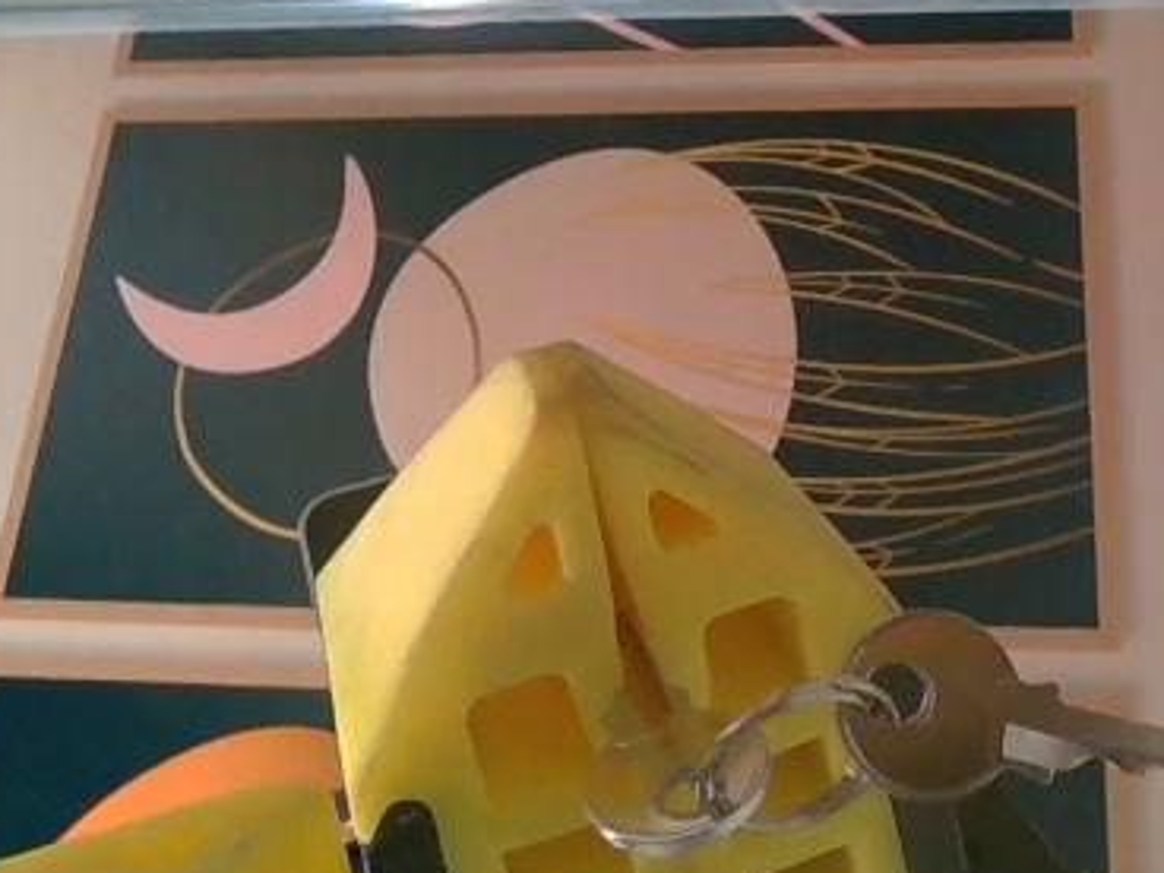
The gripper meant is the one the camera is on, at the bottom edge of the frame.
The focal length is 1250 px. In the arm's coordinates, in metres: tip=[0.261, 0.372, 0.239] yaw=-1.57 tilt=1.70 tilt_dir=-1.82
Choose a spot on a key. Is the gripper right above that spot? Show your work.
Key: at (972, 725)
Spot straight below the gripper: (792, 837)
Error right in the picture ≈ 0.018 m
Error up in the picture ≈ 0.000 m
Picture right, in the arm's axes = (cos(yaw), sin(yaw)) = (cos(-1.57), sin(-1.57)) = (0.001, -1.000)
Picture up, in the arm's axes = (-sin(yaw), cos(yaw)) = (1.000, 0.001)
Move = error right × picture right + error up × picture up = 0.018 × (0.001, -1.000) + 0.000 × (1.000, 0.001) = (0.000, -0.018) m
Target = tip + move = (0.261, 0.372) + (0.000, -0.018) = (0.261, 0.354) m
Length of the move = √(0.000² + (-0.018)²) = 0.018 m
Lined up (within 0.02 m)? 0.018 < 0.02, so yes
